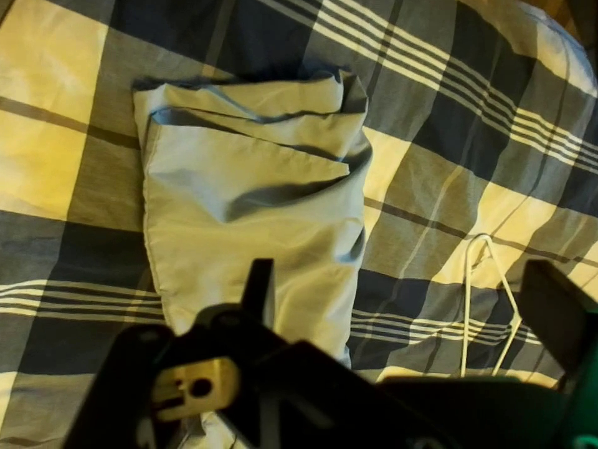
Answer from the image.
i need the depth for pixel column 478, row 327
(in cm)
70.7 cm.

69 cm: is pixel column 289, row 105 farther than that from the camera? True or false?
False.

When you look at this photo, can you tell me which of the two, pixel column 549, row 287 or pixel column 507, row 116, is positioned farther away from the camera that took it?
Pixel column 507, row 116.

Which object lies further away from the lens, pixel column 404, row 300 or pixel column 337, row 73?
Pixel column 404, row 300.

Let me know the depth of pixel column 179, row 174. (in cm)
36.4 cm.

